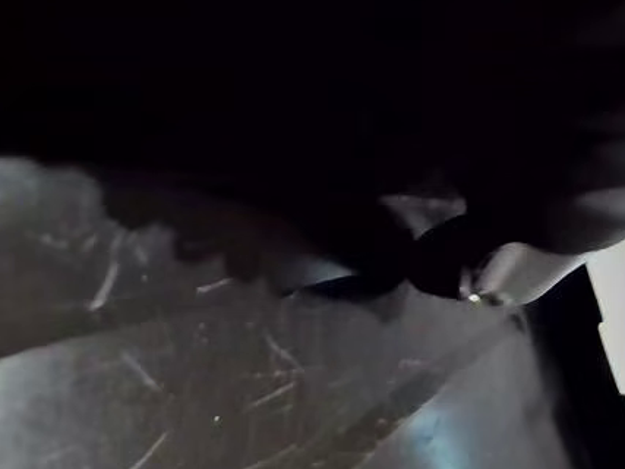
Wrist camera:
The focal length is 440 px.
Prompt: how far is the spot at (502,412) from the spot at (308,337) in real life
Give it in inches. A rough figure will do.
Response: Approximately 4 in

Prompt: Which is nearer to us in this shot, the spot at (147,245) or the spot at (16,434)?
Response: The spot at (16,434)

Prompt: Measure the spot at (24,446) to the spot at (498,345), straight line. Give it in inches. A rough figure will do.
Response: Approximately 5 in

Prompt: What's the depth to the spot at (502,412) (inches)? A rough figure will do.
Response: Approximately 6 in

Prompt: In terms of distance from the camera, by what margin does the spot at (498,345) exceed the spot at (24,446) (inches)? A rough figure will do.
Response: Approximately 3 in

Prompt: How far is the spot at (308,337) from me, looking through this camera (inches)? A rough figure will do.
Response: Approximately 5 in

